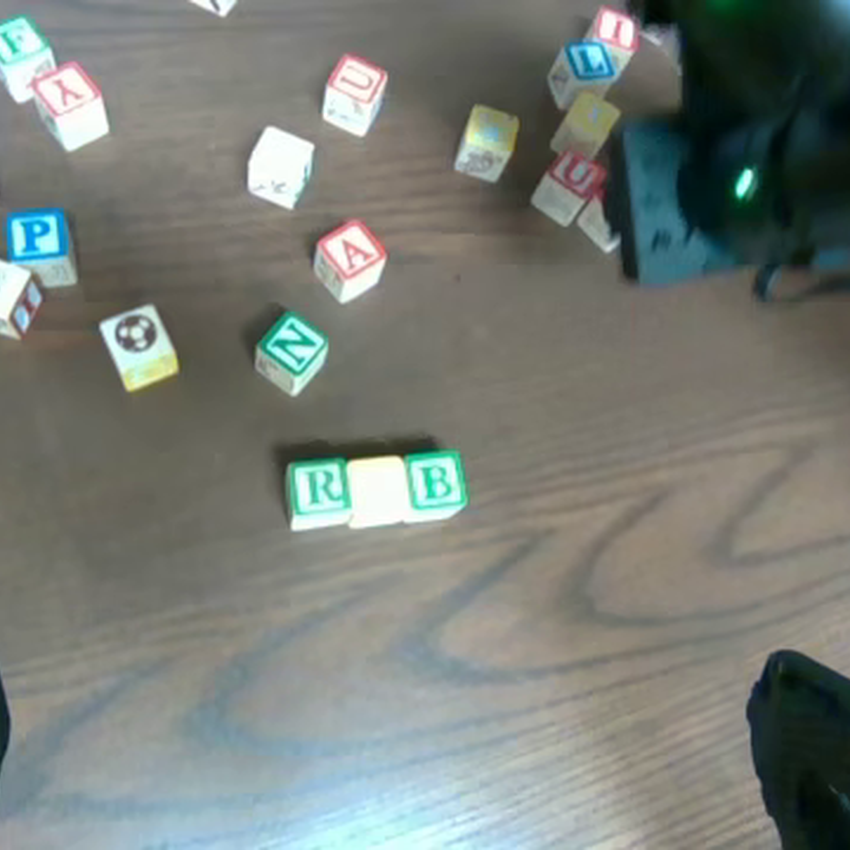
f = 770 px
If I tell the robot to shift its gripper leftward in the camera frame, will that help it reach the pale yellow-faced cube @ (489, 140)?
no
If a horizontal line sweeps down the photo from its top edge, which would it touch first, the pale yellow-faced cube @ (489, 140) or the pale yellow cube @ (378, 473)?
the pale yellow-faced cube
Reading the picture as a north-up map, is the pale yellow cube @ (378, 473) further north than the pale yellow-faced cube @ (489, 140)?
no
